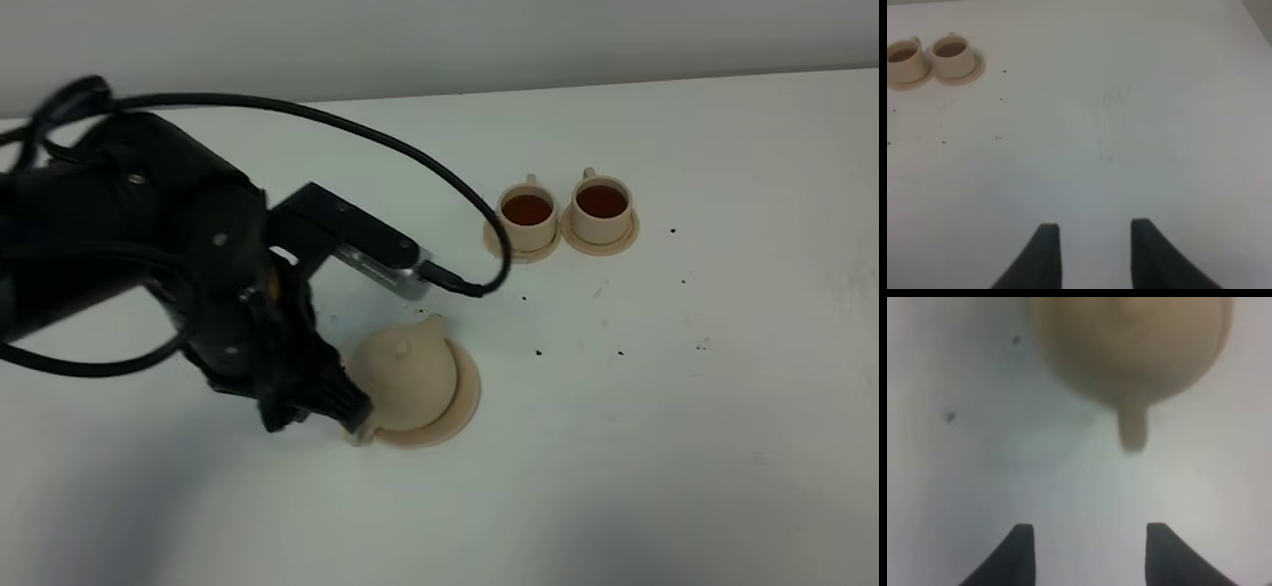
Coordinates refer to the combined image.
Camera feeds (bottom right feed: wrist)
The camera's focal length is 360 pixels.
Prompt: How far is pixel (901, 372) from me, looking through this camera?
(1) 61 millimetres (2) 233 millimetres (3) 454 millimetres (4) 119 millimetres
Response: (2)

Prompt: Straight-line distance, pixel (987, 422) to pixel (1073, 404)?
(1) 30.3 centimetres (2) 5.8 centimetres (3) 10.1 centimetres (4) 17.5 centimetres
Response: (2)

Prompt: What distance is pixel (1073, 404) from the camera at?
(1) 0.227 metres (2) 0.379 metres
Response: (1)

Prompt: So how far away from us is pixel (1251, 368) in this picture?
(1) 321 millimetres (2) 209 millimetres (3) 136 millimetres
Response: (2)

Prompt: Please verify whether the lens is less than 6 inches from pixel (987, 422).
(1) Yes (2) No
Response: (2)

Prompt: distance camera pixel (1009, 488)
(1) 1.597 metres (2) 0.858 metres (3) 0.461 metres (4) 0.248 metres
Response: (4)

